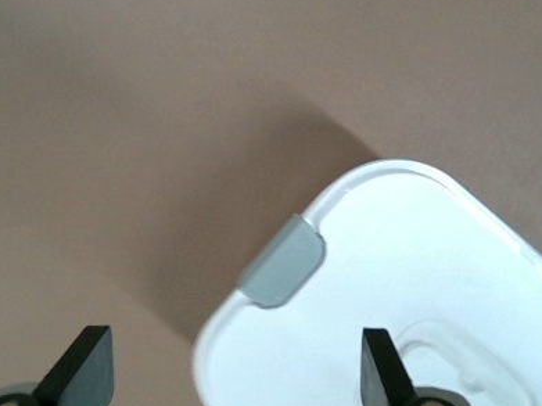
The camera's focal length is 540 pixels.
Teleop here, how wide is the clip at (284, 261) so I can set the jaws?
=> 34 mm.
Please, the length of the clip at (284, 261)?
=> 65 mm.
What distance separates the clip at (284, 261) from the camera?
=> 354 mm.
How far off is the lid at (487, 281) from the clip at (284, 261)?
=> 141 mm.
